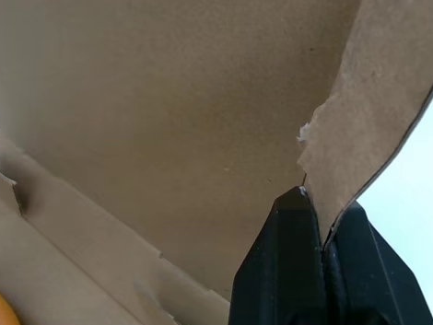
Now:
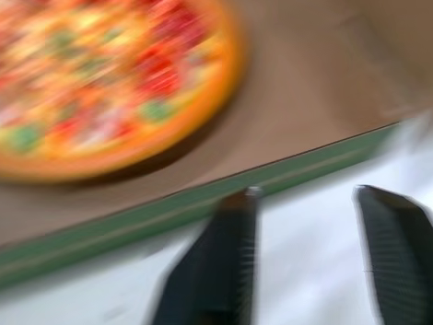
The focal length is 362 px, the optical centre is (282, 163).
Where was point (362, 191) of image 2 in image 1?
on the gripper
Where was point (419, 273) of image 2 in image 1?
on the gripper
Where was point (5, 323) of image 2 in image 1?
out of view
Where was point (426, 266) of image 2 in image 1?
on the gripper
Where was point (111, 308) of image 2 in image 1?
out of view
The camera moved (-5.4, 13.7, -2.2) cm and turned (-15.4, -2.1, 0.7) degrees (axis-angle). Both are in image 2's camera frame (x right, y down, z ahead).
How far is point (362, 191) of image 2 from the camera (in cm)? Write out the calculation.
Same point in image 1: it moves with the camera, so can't triangulate
Depth by eye: about 10.1 cm
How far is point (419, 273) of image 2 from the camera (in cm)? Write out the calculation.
Same point in image 1: it moves with the camera, so can't triangulate
Depth by eye: about 6.5 cm
